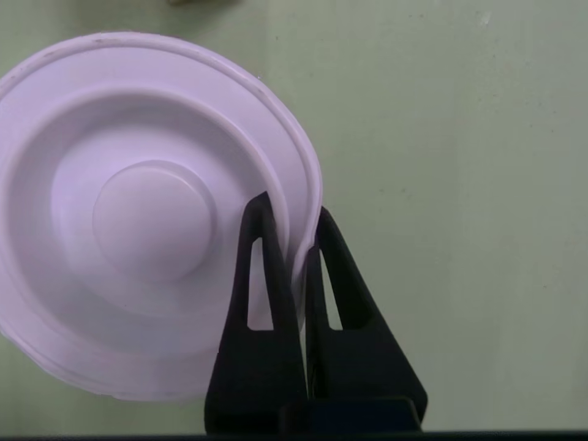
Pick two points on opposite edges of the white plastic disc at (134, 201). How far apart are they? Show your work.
Actual size ~ 13.8 cm
Edges: (93, 391), (171, 38)
Size in the image = sqrt((171 - 93)**2 + (391 - 38)**2) = 362 px
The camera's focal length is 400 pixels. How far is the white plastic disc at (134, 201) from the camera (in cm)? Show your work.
Distance from the camera = focal length * actual size / size in the image = 400 * 13.8 / 362 = 15.2 cm
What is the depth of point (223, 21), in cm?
14.1
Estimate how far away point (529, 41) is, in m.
0.130
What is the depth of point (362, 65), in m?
0.137
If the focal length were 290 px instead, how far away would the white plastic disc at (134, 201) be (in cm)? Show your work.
Distance from the camera = focal length * actual size / size in the image = 290 * 13.8 / 362 = 11.1 cm
